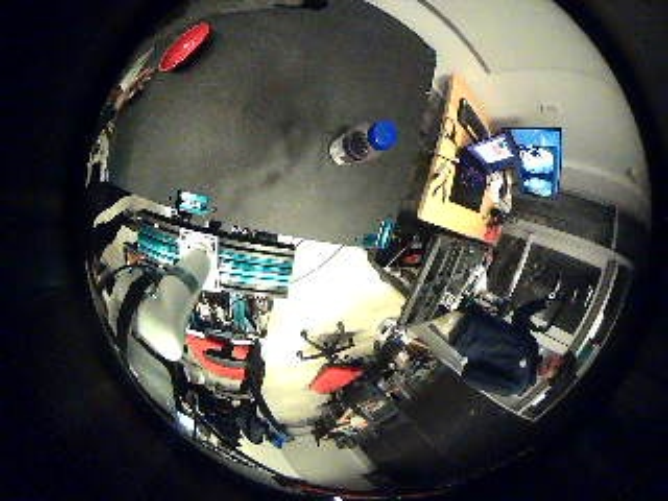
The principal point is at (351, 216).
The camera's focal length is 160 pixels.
**Question:** Please compute the straight-line distance between the dark round table at (261, 115) and the wooden desk at (449, 216).
(1) 16 cm
(2) 35 cm
(3) 74 cm
(4) 8 cm
**Answer:** 3

**Question:** What distance is the surface at (289, 99) from the camera at?
(1) 7 cm
(2) 14 cm
(3) 62 cm
(4) 30 cm
**Answer:** 4

**Question:** Am I right that the wooden desk at (449, 216) is closer to the camera than the surface at (378, 161), or not?
(1) No
(2) Yes
**Answer:** 1

**Question:** distance from camera to the dark round table at (261, 115)?
(1) 234 cm
(2) 28 cm
(3) 115 cm
(4) 57 cm
**Answer:** 2

**Question:** Any idea how far the surface at (326, 253) is from the surface at (403, 347)?
(1) 235 cm
(2) 108 cm
(3) 510 cm
(4) 1107 cm
**Answer:** 1

**Question:** Quick sanity check: the surface at (318, 320) more than 70 cm out from the camera?
(1) No
(2) Yes
**Answer:** 2

